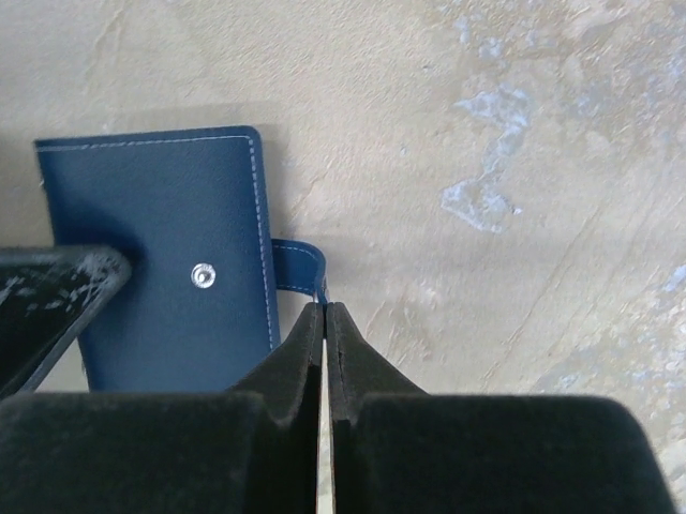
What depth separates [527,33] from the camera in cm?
18.3

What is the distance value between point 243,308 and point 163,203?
49 millimetres

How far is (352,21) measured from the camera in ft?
0.561

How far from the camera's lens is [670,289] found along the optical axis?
0.229m

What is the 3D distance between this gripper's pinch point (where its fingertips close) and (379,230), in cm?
5.7

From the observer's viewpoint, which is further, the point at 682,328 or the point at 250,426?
the point at 682,328

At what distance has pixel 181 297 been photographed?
17.5 cm

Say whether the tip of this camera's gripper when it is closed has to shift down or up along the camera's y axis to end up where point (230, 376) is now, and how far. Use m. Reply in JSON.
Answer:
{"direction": "down", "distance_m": 0.031}

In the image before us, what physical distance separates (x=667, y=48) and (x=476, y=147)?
0.293 feet

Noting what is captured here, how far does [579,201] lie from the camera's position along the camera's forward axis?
20.7cm

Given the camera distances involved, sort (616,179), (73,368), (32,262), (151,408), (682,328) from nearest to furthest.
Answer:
(151,408) < (32,262) < (73,368) < (616,179) < (682,328)

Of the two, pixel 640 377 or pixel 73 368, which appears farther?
pixel 640 377

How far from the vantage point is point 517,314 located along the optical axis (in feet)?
0.712

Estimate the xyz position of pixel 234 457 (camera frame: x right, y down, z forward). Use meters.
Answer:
(-0.008, 0.014, 0.032)

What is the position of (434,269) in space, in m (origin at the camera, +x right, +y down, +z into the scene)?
(0.040, 0.005, 0.203)

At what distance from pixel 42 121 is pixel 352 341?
0.138m

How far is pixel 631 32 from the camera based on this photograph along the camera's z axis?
0.625 ft

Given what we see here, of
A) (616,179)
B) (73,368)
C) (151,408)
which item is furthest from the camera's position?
(616,179)

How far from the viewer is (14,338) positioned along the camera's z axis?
0.433 feet

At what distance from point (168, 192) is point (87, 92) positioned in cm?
4.5

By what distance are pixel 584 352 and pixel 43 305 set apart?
0.232 metres

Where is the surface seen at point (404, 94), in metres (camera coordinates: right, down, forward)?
(0.024, -0.063, 0.181)

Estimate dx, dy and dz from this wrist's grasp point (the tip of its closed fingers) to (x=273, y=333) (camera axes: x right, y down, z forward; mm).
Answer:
(-22, 13, 34)

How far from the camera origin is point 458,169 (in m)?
0.193

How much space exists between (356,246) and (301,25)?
0.086 m

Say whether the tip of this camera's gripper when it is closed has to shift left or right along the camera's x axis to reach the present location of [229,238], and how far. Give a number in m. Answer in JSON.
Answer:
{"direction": "left", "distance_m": 0.036}
